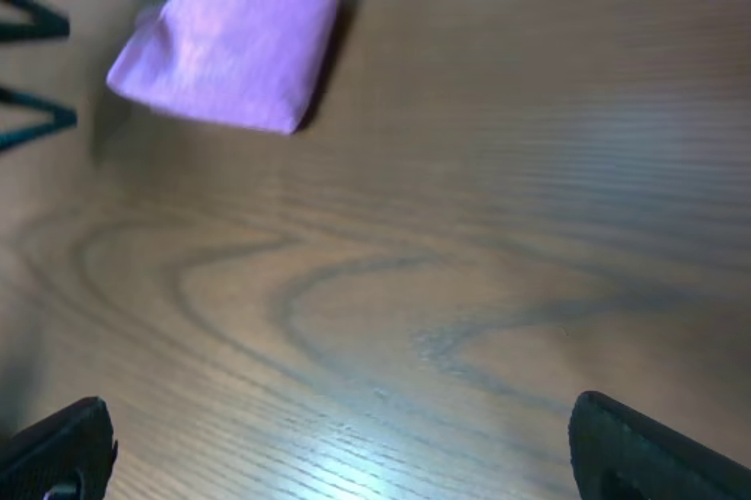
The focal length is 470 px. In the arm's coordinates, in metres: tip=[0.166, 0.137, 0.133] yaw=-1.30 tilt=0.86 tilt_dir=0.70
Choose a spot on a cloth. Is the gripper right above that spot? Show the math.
Cloth: pixel (217, 63)
Going straight down, the gripper lands at: (469, 425)
Gap right in the picture ~ -0.131 m
Gap up in the picture ~ 0.220 m
Picture right, in the arm's axes = (cos(yaw), sin(yaw)) = (cos(-1.30), sin(-1.30)) = (0.267, -0.964)
Picture up, in the arm's axes = (-sin(yaw), cos(yaw)) = (0.964, 0.267)
Move = gap right * picture right + gap up * picture up = -0.131 * (0.267, -0.964) + 0.220 * (0.964, 0.267) = (0.177, 0.185) m
New position = tip + move = (0.166, 0.137) + (0.177, 0.185) = (0.343, 0.322) m
Distance to move = sqrt(0.177**2 + 0.185**2) = 0.256 m
Lined up (within 0.02 m)? 0.256 >= 0.02, so no
